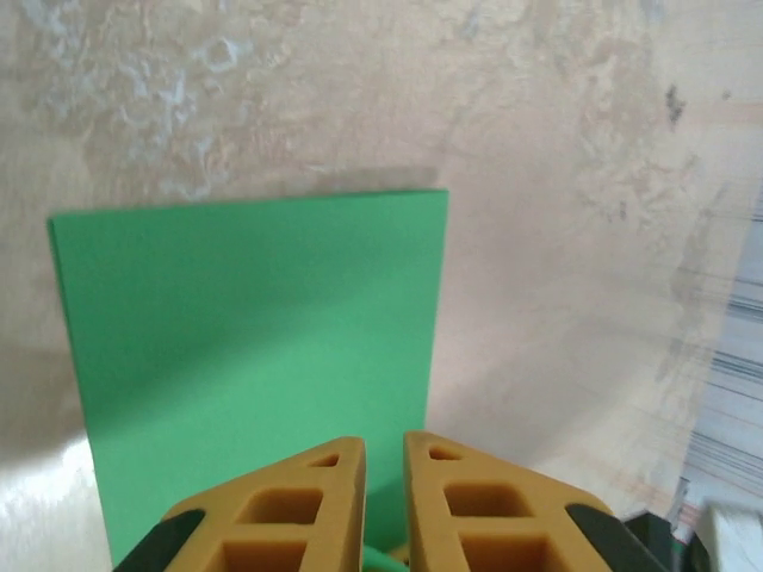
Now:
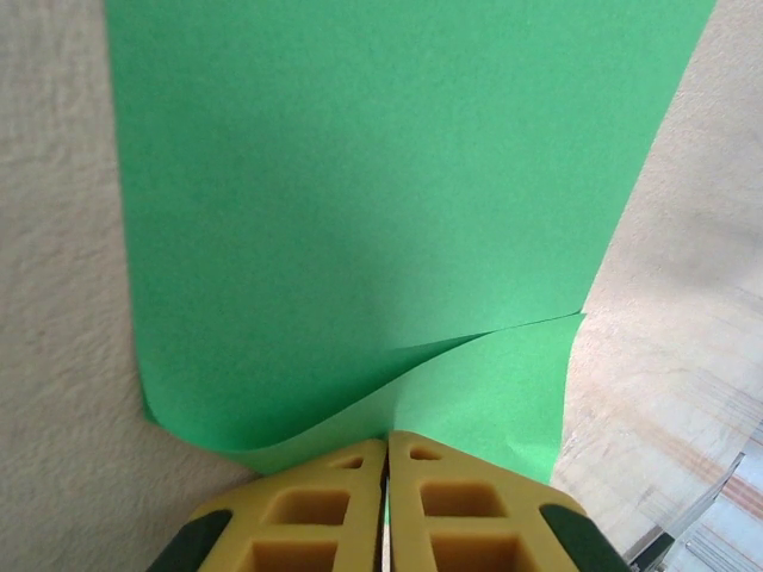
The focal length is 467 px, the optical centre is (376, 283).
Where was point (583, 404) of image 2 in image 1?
hidden
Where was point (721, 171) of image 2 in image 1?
[501, 340]
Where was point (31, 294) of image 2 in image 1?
out of view
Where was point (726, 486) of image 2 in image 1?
[681, 514]
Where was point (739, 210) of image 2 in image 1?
[537, 347]
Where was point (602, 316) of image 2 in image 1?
hidden
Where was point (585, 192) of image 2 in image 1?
[379, 409]
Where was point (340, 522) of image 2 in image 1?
on the gripper
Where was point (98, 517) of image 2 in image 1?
out of view
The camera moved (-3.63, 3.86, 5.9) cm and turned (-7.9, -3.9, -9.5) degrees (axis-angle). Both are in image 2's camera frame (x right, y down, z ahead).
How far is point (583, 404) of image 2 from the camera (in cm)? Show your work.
Match in image 1: hidden, so can't triangulate
Depth by eye ≈ 15.1 cm
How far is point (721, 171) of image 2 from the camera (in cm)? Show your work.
Match in image 1: (501, 340)
Lens distortion: small
Without the rotation = (501, 340) rotated by (7.9, 3.9, 9.5) degrees = (528, 299)
Shift in x = 528 - 721 = -193 px
Pixels from centre = 528 - 376 = 152 px
Depth = (focal length · move right - pixels from centre · move ahead) / shift = (467 · (-3.63) - 152 · 5.9) / (-193) = (-1695.21 - 896.8) / (-193) = -2592.01 / (-193) = 13.4 cm
